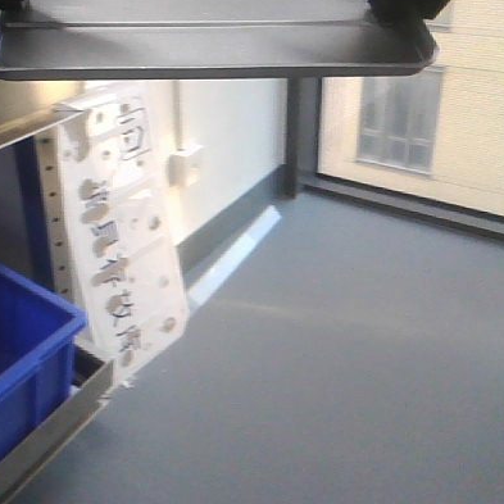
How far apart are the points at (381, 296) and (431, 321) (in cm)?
14.5
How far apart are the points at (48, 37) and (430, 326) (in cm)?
139.9
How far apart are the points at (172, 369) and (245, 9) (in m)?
1.164
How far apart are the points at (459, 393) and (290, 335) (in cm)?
37.7
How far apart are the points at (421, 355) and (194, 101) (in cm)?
89.4
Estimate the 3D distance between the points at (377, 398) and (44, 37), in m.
1.220
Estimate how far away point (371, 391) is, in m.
1.330
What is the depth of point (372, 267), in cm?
176.3
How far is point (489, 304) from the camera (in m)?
1.579
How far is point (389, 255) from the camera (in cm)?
184.9
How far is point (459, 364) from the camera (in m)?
1.383
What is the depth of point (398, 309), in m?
1.578
